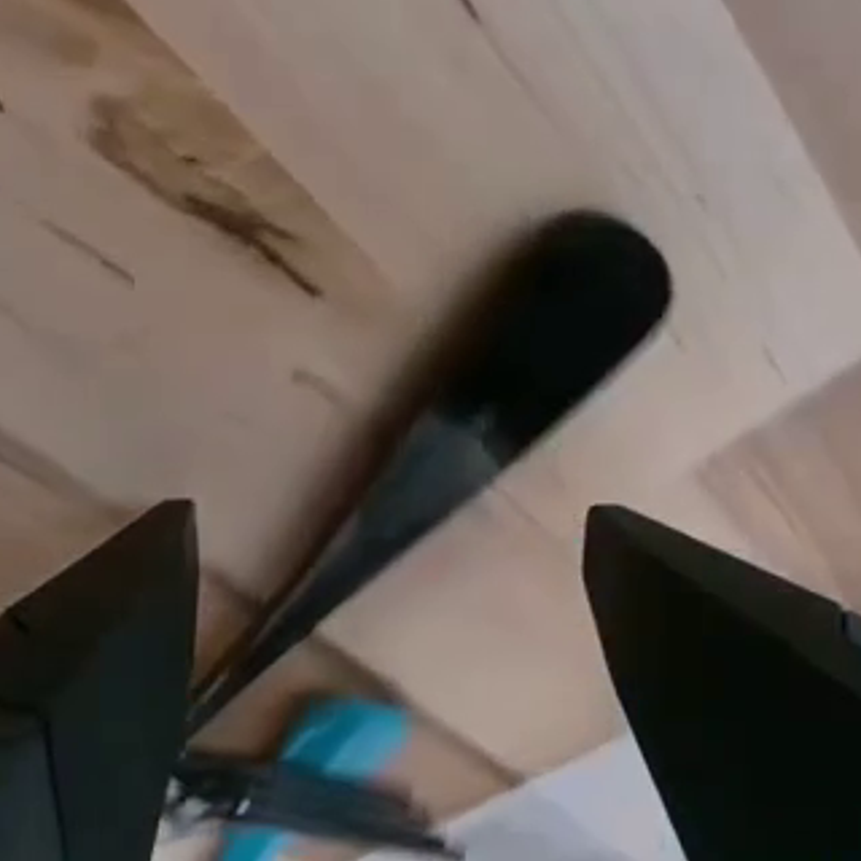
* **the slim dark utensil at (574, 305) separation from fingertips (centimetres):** 3.4
